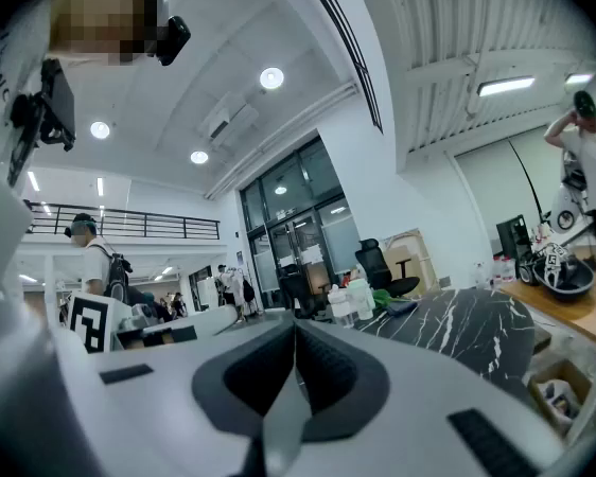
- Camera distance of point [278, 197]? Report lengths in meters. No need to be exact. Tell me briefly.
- From the lens, point [278, 197] is about 4.88 m away.
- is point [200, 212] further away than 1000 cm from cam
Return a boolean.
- False
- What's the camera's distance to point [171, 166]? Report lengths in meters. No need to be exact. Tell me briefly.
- Point [171, 166] appears at a camera distance of 4.12 m.
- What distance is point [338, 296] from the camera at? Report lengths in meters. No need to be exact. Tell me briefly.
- Seen from the camera, point [338, 296] lies at a depth of 0.68 m.
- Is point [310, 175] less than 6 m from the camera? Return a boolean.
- True
